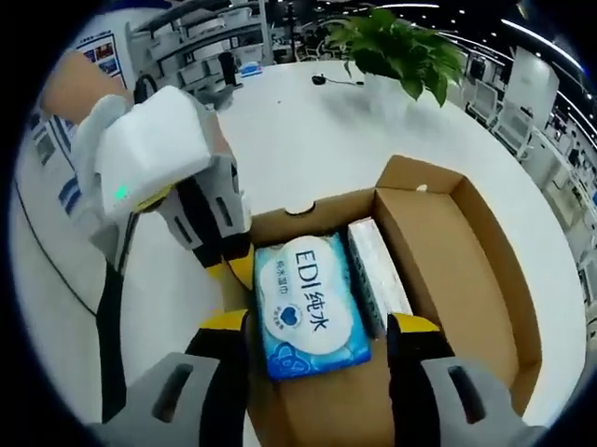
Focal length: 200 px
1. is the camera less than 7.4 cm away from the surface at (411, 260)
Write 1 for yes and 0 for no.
0
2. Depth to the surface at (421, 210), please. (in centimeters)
about 18.7 cm
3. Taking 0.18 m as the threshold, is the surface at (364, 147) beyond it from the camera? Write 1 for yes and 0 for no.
1
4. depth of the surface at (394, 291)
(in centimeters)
about 15.6 cm
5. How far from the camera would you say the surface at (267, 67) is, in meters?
about 1.046 m
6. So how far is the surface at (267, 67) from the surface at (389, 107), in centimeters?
about 116.6 cm
